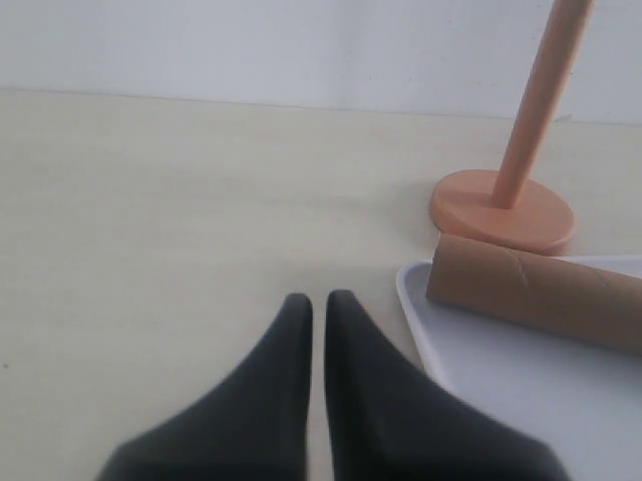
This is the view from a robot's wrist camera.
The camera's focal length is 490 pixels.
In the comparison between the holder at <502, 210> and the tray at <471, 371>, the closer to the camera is the tray.
